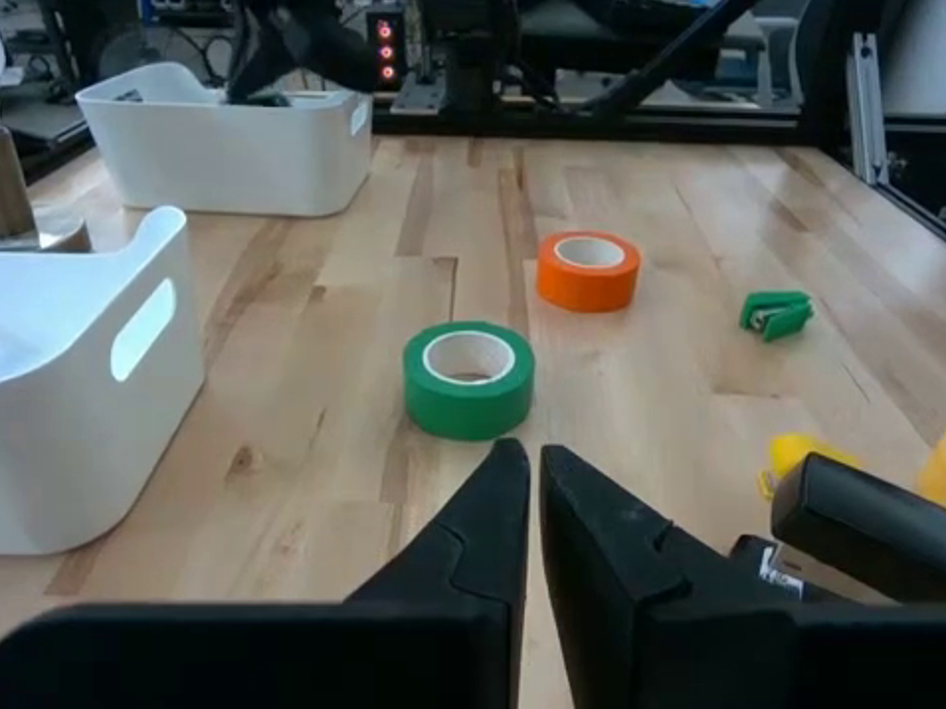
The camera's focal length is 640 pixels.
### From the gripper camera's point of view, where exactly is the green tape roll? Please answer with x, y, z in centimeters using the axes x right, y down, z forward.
(-0.4, 0.0, 31.7)

